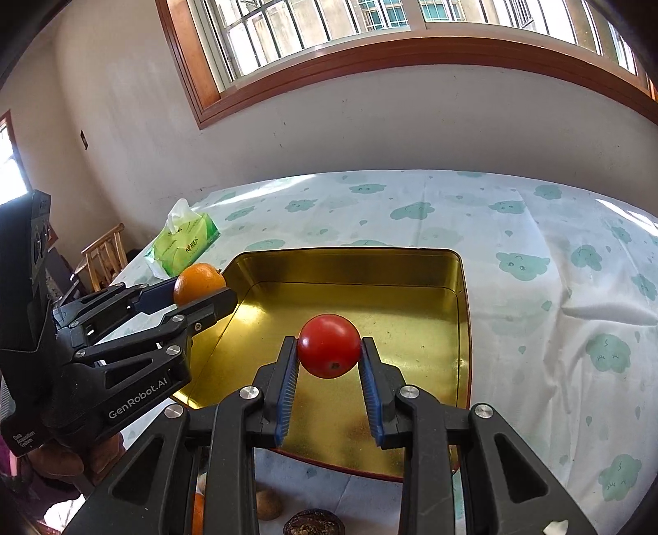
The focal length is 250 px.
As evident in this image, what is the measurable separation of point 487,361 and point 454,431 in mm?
136

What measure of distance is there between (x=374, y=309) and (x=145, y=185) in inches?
63.06

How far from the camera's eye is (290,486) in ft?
0.44

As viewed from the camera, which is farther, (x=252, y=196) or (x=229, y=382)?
(x=252, y=196)

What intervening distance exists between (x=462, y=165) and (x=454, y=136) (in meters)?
0.07

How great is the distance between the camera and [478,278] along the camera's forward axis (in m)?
0.23

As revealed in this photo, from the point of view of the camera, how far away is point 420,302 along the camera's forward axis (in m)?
0.23

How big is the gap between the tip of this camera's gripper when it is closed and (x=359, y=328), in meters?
0.10

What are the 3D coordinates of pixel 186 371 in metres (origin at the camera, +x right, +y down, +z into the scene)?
(-0.064, 0.041, 0.097)

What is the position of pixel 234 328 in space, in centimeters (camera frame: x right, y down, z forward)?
(-10.2, 5.3, 26.3)

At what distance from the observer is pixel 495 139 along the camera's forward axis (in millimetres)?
393

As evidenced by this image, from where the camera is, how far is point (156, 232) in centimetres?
154.5

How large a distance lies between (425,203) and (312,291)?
0.724 feet

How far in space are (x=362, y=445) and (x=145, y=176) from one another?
1.61m

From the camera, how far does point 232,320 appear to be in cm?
27.3

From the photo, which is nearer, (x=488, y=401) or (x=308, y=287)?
(x=488, y=401)

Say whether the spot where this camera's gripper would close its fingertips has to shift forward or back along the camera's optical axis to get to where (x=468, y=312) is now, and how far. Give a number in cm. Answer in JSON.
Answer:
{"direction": "forward", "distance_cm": 1.9}

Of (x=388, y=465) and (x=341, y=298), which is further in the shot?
(x=341, y=298)

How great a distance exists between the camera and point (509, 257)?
0.23 metres

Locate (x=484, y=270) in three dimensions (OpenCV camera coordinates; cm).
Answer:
(16.5, -1.1, 23.1)

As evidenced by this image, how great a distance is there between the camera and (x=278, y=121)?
60.2cm

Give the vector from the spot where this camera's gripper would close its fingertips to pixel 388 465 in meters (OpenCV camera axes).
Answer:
(0.040, 0.087, 0.004)

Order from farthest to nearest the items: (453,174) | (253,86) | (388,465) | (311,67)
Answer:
(253,86), (311,67), (453,174), (388,465)

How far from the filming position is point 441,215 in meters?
0.32

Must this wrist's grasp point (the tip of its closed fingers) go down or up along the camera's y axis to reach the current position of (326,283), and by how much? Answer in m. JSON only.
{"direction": "up", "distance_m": 0.033}

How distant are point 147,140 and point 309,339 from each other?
54.18 inches

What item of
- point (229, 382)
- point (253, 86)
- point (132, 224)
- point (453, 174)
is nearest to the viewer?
point (229, 382)
